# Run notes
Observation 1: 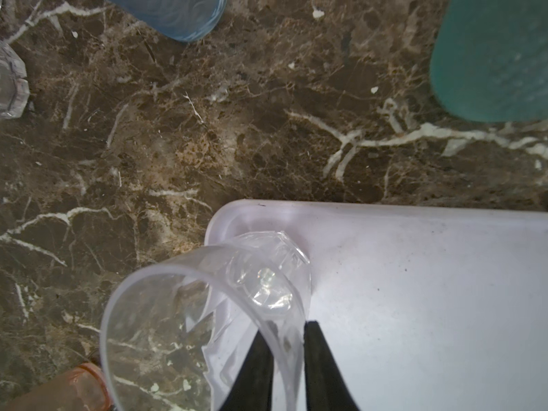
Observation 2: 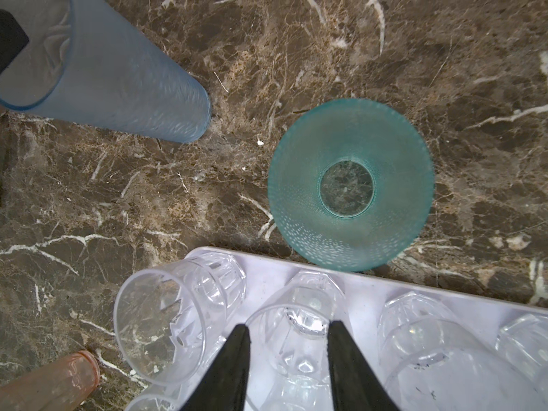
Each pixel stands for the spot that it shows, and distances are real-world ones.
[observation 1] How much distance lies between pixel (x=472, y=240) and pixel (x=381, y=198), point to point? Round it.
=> I'd say 5 cm.
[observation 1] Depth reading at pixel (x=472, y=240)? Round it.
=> Around 13 cm.
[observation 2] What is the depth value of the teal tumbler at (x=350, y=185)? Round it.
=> That's 22 cm.
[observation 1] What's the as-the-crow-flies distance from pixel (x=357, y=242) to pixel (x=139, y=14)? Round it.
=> Somewhere around 19 cm.
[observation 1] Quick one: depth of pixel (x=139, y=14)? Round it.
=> 14 cm.
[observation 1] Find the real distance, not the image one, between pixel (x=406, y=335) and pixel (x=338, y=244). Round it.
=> Somewhere around 7 cm.
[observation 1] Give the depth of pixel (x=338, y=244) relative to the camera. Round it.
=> It's roughly 15 cm from the lens.
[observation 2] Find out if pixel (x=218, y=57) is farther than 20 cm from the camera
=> Yes.
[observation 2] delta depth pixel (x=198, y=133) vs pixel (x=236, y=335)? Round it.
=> Roughly 17 cm.
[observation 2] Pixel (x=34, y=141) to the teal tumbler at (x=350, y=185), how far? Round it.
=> Just about 44 cm.
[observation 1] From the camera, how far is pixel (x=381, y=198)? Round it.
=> It's roughly 14 cm from the lens.
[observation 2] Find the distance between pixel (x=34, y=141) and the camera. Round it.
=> It's roughly 35 cm from the lens.
